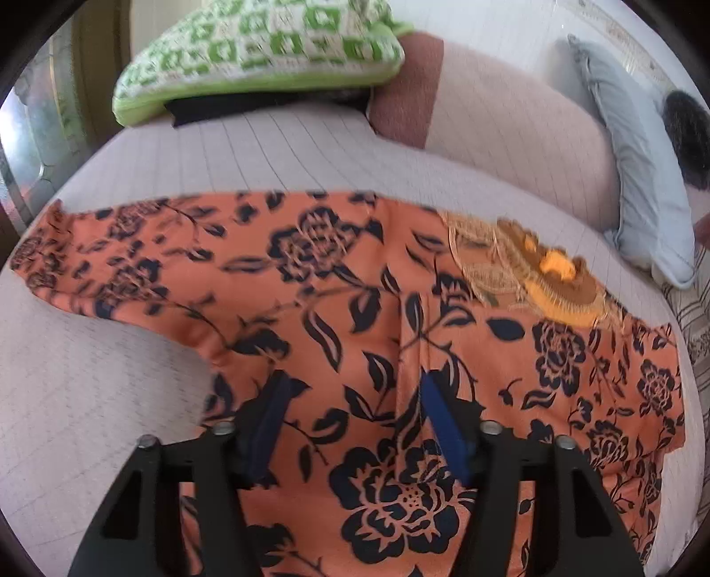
1. Identify whichever of the spot at pixel (376,423) and the spot at pixel (472,422) lies farther from the camera.
the spot at pixel (376,423)
2. How far does the spot at pixel (510,99) lie from the point of view of this shot? No need to be exact. Spell it out.
twenty-nine centimetres
3. Need depth of the spot at pixel (315,328) from the camera. No need to be exact. Spell it out.
sixteen centimetres
